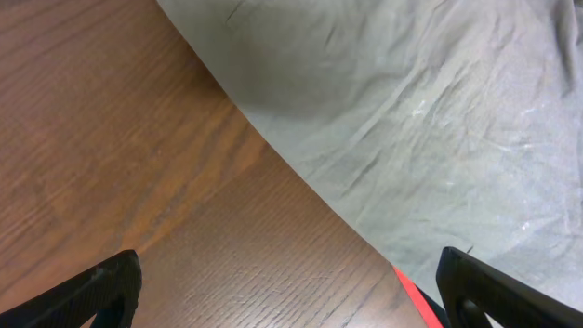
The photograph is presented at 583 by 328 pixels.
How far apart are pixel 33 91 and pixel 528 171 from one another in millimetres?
438

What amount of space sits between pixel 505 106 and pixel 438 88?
0.206 ft

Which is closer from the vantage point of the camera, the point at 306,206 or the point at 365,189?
the point at 365,189

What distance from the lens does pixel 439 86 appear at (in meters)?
0.248

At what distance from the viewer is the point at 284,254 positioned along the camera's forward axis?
26.3cm

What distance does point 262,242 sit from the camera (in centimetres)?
26.3

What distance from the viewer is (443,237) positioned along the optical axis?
0.806 feet

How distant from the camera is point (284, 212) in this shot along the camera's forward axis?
0.267 m

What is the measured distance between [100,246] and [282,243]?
0.156 m

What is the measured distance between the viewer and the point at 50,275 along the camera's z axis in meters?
0.251

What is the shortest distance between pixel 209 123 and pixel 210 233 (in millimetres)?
98

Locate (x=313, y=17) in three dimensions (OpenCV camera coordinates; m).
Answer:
(0.018, -0.119, 0.244)

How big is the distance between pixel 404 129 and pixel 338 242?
0.367ft

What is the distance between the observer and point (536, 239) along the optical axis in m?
0.254

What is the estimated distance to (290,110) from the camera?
0.801ft

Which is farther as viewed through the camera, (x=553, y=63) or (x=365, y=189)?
(x=553, y=63)

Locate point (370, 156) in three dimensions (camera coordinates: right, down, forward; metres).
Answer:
(0.063, -0.006, 0.242)

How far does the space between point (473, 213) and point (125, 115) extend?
12.20 inches

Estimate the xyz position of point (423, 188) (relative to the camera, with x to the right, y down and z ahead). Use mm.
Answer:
(107, 20, 245)

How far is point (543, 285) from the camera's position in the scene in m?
0.252
